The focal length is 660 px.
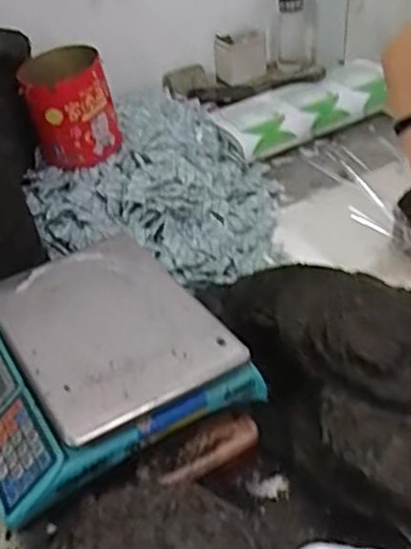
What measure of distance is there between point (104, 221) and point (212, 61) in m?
0.70

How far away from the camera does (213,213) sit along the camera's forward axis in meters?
1.18

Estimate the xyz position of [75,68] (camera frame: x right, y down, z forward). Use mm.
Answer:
(-244, -385, 1203)

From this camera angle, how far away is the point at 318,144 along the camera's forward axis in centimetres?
143.6

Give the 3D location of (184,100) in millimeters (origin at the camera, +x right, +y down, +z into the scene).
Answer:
(-48, -397, 1481)

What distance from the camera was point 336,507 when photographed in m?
0.76

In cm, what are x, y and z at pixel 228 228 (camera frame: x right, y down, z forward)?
(3.9, -8.3, 116.6)

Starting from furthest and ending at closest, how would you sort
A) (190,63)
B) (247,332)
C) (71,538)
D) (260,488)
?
(190,63), (247,332), (260,488), (71,538)

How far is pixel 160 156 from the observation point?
121.3 cm

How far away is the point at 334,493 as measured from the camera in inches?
29.21

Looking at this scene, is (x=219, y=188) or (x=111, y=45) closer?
(x=219, y=188)

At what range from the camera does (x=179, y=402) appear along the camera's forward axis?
72.2 centimetres

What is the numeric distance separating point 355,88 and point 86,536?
47.76 inches

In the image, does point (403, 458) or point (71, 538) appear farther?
point (403, 458)

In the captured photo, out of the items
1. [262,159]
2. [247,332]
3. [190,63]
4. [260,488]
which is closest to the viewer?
[260,488]

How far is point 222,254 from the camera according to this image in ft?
3.69

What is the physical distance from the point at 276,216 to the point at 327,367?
20.03 inches

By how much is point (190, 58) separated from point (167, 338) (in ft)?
3.48

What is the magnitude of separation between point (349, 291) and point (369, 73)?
0.87 metres

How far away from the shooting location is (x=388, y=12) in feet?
5.25

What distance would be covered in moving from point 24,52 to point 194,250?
0.50 metres

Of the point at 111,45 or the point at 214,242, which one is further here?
the point at 111,45

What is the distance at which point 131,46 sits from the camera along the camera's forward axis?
1.52 meters
